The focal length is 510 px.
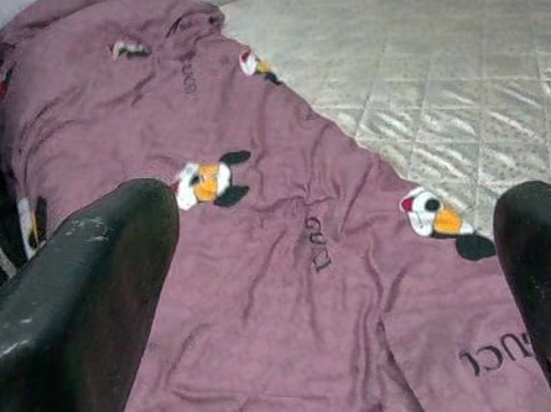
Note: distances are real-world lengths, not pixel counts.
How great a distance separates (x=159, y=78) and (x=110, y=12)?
0.835 feet

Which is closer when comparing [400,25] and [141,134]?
[141,134]

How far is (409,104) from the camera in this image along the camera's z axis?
0.821 metres

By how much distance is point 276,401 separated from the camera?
0.465 m

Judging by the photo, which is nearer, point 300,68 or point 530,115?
point 530,115

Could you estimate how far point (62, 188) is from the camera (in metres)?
0.765

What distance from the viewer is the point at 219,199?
0.688m

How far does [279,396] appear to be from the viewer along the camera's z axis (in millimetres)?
469

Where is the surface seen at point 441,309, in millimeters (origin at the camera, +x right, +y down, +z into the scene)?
(164, 103, 494)

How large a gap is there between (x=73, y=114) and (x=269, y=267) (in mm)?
505

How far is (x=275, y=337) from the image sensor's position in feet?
1.691

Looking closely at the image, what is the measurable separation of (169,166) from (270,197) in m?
0.180

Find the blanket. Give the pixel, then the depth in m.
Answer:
(264,255), 0.602 m

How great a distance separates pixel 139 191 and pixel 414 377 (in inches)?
15.11

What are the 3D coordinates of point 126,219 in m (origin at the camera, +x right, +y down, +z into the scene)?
(-0.023, 0.002, 0.081)

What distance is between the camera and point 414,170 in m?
0.701

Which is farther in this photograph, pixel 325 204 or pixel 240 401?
pixel 325 204

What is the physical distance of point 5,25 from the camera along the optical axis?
1.110m
